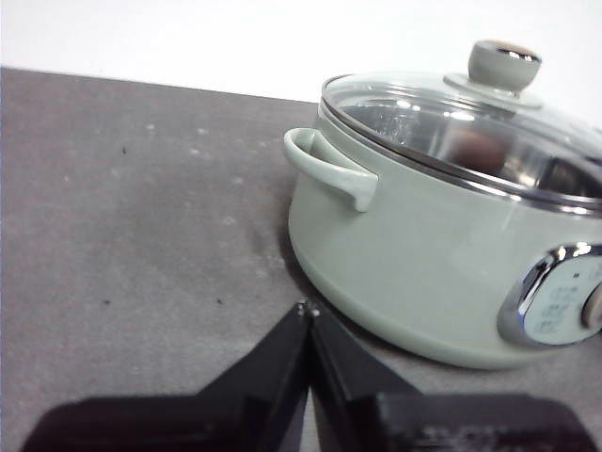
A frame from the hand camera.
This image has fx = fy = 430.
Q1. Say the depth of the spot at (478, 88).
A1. Close to 28.5 cm.

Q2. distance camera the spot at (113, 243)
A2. Roughly 33.2 cm from the viewpoint.

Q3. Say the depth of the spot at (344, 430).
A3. 7.5 cm, roughly.

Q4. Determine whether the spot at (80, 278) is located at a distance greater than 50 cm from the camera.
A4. nope

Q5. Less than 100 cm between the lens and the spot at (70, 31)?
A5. yep

